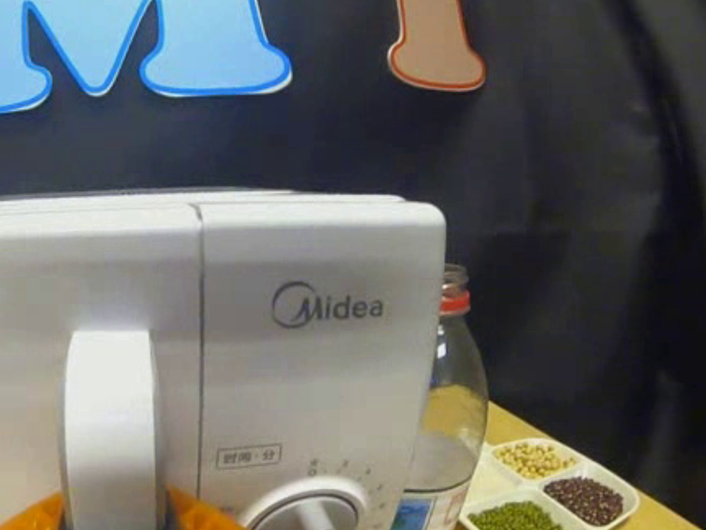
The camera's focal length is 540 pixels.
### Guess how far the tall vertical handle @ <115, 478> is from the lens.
3.7 in

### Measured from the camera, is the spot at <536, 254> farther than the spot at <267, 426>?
yes

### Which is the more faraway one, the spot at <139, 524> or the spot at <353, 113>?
the spot at <353, 113>

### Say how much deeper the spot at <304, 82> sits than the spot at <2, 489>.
15.9 in

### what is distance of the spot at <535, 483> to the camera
14.9 in

